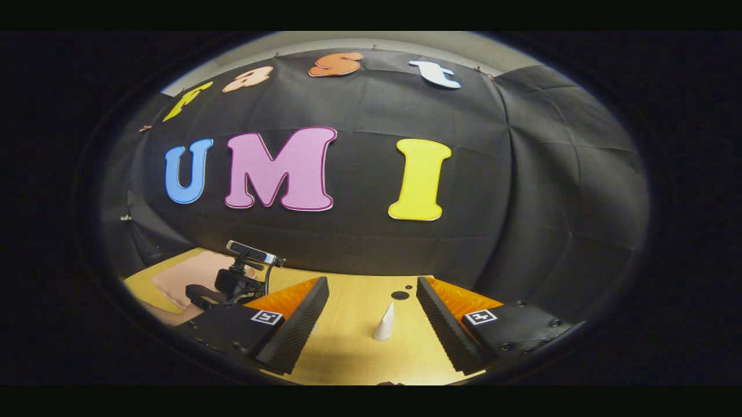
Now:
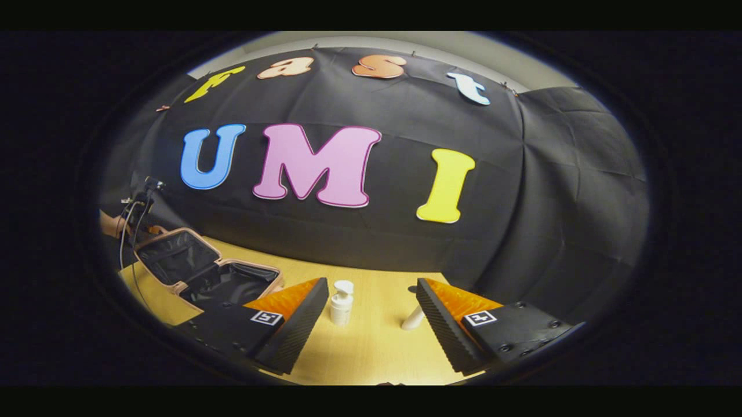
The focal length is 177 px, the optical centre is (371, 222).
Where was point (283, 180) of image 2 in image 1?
[249, 189]
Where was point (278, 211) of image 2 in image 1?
[250, 219]
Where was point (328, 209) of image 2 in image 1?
[296, 215]
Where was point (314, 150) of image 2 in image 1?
[272, 156]
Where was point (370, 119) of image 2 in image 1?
[327, 117]
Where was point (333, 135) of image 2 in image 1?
[289, 138]
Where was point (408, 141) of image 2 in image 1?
[369, 135]
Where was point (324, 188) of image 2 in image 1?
[287, 193]
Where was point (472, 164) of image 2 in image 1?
[447, 152]
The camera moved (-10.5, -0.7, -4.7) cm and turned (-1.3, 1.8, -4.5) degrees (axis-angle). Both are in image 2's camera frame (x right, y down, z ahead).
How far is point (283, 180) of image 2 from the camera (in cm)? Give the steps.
In image 1: (249, 189)
Lens distortion: too large to triangulate
Estimated depth ≈ 46.0 cm
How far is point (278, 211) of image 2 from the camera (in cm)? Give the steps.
In image 1: (250, 219)
Lens distortion: too large to triangulate
Estimated depth ≈ 50.0 cm
